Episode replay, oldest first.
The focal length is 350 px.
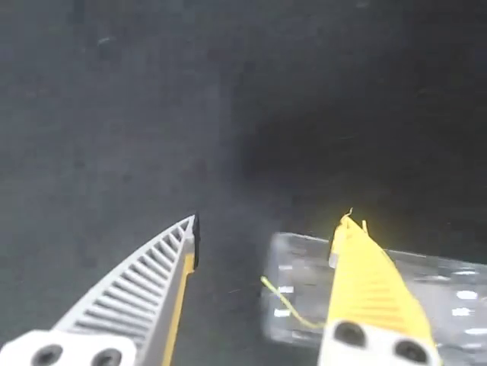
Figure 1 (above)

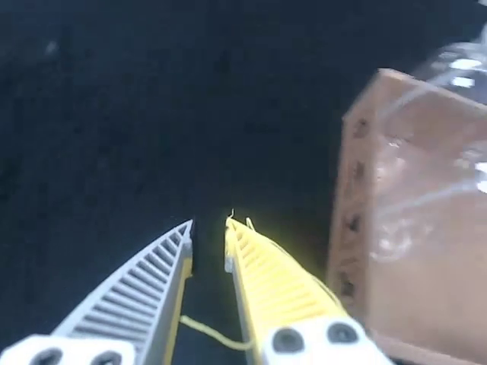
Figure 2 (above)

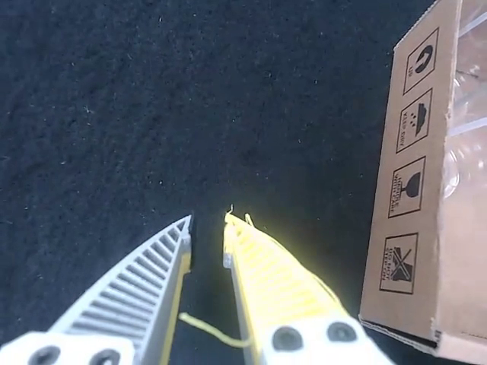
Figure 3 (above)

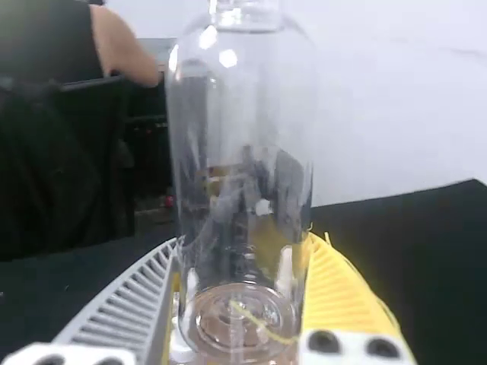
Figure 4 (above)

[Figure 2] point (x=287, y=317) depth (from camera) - 86 millimeters
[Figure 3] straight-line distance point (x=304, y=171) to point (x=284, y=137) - 20 millimeters
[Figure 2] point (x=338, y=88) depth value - 260 millimeters
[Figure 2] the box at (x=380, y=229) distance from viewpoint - 220 millimeters
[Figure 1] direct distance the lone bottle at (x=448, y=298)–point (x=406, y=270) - 23 millimeters
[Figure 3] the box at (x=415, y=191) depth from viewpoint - 134 millimeters
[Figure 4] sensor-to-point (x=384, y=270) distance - 488 millimeters
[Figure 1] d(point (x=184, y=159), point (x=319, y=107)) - 61 millimeters
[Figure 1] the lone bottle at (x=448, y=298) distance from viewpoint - 154 millimeters
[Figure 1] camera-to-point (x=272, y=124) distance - 142 millimeters
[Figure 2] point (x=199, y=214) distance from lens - 203 millimeters
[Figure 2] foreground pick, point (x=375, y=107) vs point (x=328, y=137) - point (x=375, y=107)
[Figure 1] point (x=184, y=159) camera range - 150 millimeters
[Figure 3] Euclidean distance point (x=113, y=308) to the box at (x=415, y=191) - 114 millimeters
